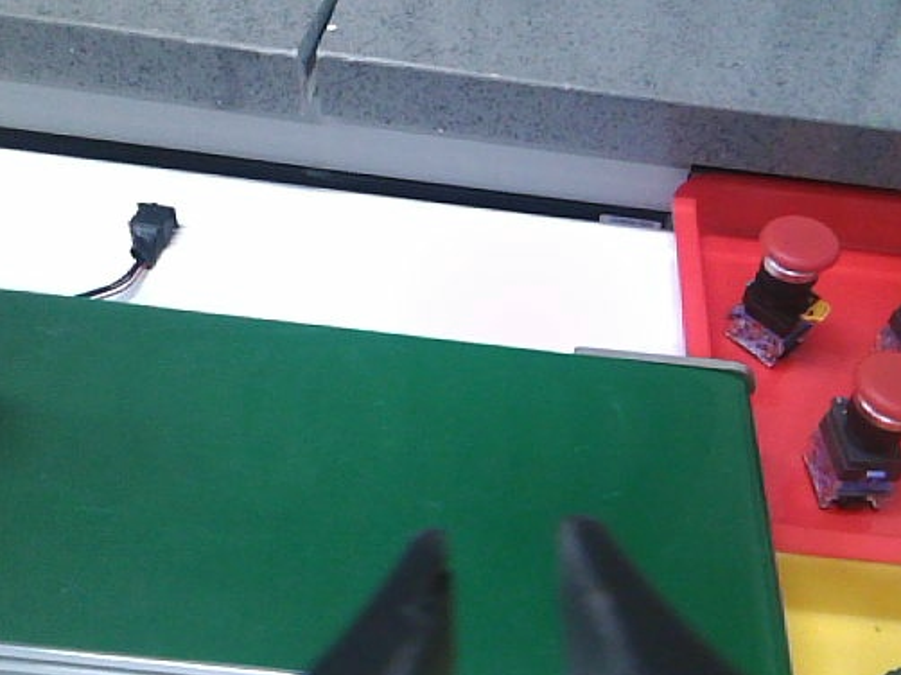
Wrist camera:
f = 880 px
Which side of the domed red button at (x=799, y=245) would you tap to send it toward the middle of the picture, right or left?
Answer: right
To get farther from the domed red button at (x=799, y=245), which way should the gripper slide sideways in the camera's view, right or left?
Answer: left
Does the part of the yellow tray at (x=864, y=622) fall inside the right half of the frame?
Answer: yes
